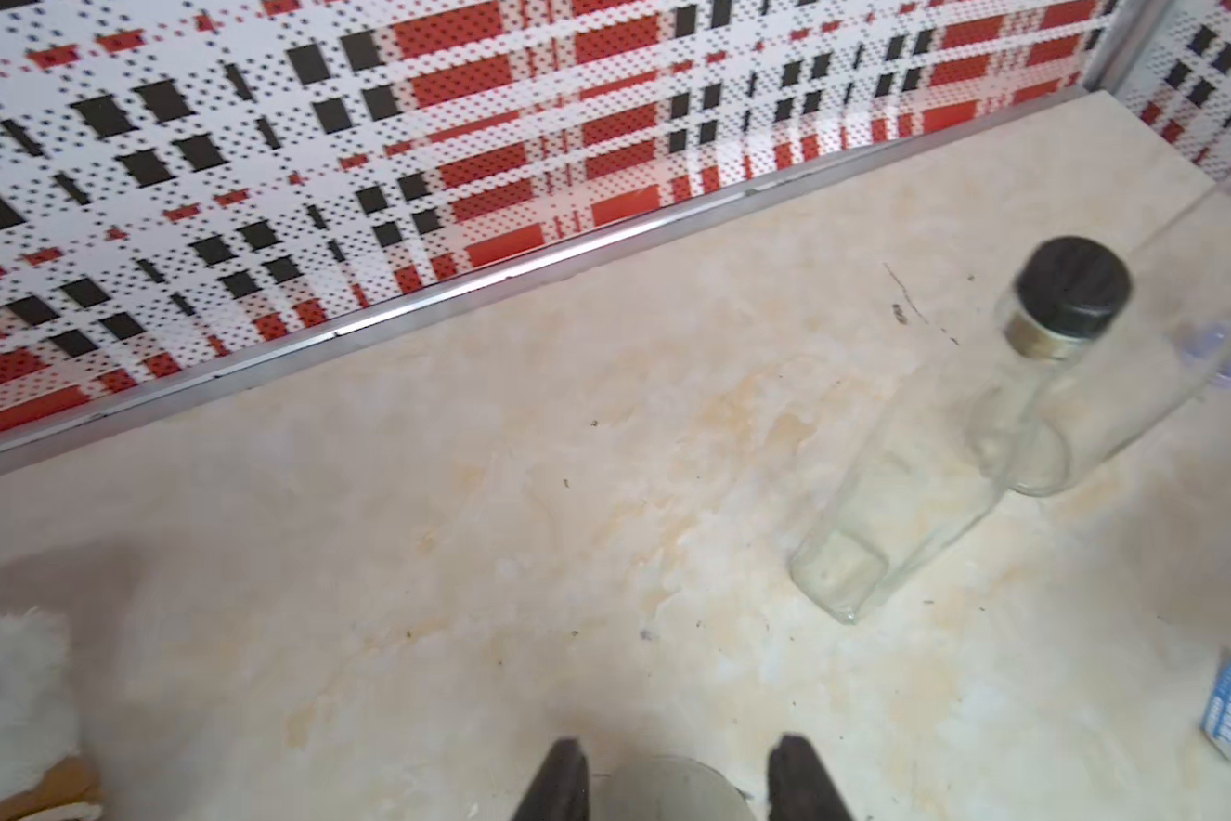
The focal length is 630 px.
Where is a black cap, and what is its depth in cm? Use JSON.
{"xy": [1071, 284], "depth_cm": 17.6}
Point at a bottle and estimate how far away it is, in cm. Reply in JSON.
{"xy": [929, 470], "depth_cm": 24.3}
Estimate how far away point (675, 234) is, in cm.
55.2
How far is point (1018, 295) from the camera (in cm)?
18.5
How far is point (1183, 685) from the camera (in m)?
0.38
